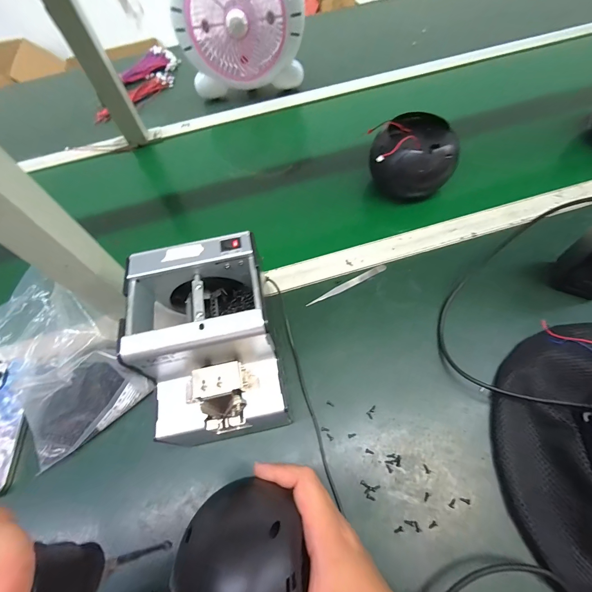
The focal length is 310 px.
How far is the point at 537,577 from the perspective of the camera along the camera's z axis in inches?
11.13

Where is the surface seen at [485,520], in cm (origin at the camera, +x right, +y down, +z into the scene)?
(18.8, 22.2, 30.5)

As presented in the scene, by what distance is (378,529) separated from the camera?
302mm

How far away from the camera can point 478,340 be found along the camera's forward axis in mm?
387

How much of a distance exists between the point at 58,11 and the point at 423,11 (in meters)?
0.85

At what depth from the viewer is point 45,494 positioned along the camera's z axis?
0.34m

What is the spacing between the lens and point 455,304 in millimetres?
408

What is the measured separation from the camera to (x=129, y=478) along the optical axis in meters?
0.36

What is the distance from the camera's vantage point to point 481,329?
1.291ft

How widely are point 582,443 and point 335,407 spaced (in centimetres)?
23.7

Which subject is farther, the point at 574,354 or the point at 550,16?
the point at 550,16

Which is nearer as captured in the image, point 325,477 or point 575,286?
point 325,477

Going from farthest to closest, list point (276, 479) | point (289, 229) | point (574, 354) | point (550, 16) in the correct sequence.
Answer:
point (550, 16) > point (289, 229) > point (574, 354) > point (276, 479)

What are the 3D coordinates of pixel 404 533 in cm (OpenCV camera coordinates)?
(10.6, 23.2, 30.1)

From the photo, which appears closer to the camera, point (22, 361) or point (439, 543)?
point (439, 543)

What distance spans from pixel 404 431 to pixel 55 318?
434 mm

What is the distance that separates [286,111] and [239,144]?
13.5cm

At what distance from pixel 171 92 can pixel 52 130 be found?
0.30 meters

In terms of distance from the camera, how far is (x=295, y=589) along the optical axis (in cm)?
19.6

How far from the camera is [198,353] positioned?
30.6cm

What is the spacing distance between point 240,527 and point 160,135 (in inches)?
28.15

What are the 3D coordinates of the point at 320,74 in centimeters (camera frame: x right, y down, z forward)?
(5.9, -54.7, 76.0)

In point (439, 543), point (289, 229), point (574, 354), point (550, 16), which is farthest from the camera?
point (550, 16)
